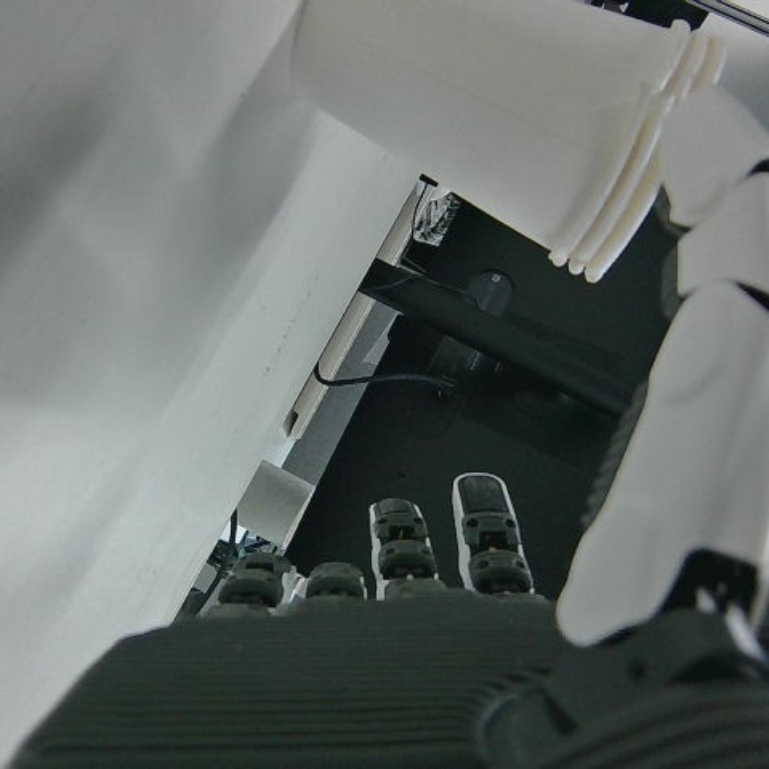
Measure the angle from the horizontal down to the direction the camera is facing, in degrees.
4

